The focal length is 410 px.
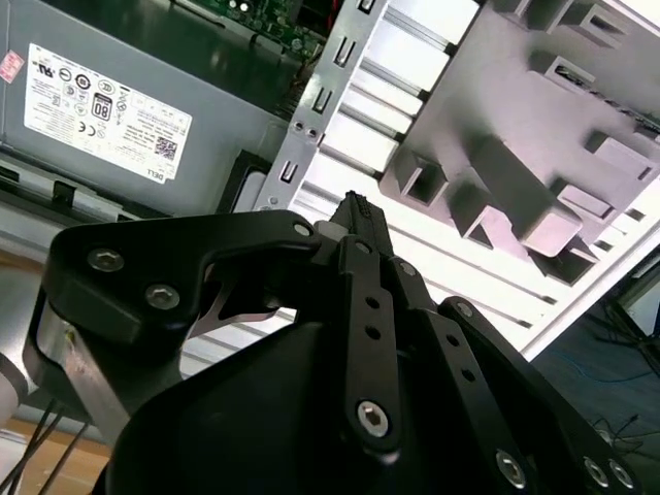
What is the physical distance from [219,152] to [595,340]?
5.992 feet

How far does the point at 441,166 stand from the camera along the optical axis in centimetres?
35.8

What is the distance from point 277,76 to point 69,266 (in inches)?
11.21

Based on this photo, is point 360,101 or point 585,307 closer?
point 360,101

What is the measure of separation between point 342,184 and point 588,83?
20.8 centimetres

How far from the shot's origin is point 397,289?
0.12 meters

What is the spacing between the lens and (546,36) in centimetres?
30.7

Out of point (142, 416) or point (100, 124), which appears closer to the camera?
point (142, 416)

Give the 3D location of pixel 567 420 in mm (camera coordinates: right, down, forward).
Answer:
(53, 39, 90)

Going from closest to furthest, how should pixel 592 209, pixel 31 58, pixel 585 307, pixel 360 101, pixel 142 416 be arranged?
pixel 142 416
pixel 31 58
pixel 360 101
pixel 592 209
pixel 585 307

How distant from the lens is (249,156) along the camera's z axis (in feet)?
0.67

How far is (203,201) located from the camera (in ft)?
0.73

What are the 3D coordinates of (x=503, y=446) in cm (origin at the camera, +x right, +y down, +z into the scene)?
(3.0, 3.5, 7.0)

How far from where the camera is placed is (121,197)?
221 millimetres

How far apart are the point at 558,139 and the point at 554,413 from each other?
1.056 ft

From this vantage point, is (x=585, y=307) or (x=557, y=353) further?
(x=557, y=353)

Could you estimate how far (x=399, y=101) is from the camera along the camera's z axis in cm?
34.3

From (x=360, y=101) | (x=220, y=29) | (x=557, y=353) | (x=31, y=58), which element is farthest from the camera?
(x=557, y=353)

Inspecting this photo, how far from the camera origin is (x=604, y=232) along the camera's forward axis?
1.312 ft

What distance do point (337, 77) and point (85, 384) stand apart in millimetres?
146

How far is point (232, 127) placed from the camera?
20.1 centimetres

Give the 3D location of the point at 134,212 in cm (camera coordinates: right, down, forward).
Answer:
(-10.4, -1.7, 21.9)

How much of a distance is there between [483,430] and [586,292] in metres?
0.45
